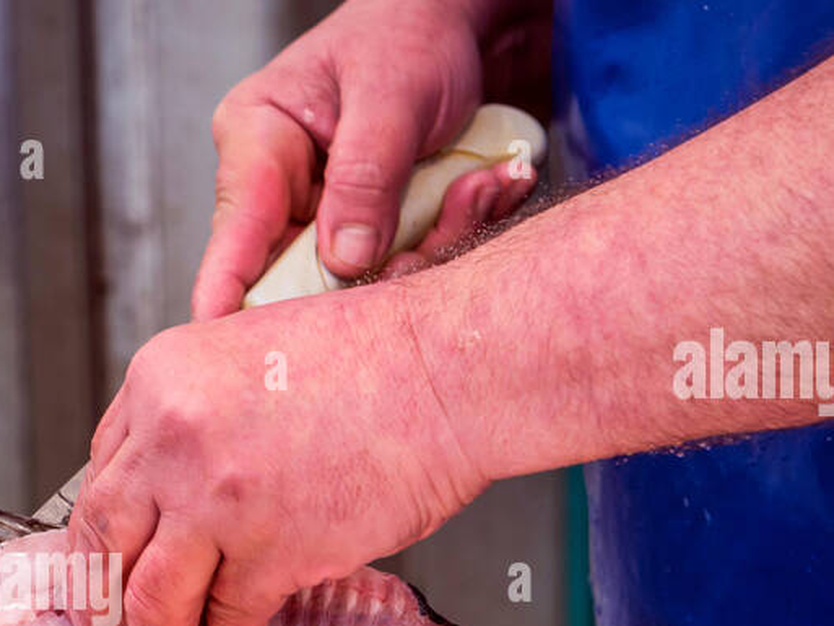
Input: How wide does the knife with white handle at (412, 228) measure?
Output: The span of the knife with white handle at (412, 228) from edge to edge is 31 mm.
